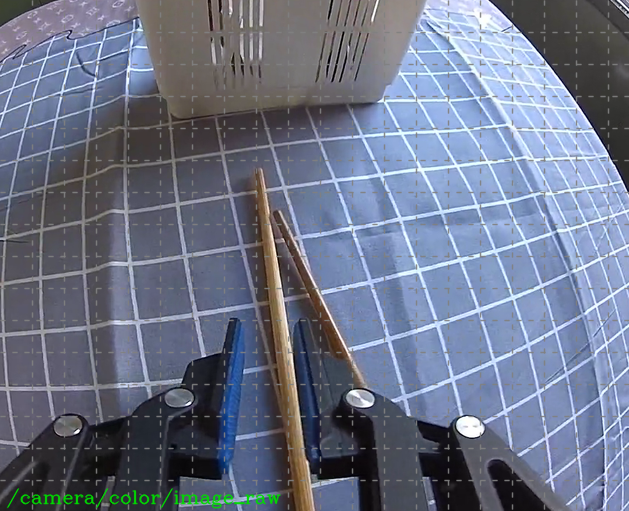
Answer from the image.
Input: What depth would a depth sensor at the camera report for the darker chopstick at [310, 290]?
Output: Maybe 15.3cm.
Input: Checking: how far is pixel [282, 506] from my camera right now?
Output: I'd estimate 12.1cm.
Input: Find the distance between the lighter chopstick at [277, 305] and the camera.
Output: 14.9cm or so.
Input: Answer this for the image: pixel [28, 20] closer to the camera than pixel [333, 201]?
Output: nope
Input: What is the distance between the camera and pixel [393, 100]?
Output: Approximately 21.1cm.
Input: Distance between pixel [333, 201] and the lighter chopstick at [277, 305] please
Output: My estimate is 6.0cm.
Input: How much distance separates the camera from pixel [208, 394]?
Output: The camera is 8.0cm from pixel [208, 394].
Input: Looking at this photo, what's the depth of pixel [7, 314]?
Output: Somewhere near 12.6cm.
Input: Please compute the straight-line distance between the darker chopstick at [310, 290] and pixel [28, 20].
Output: That's roughly 37.4cm.
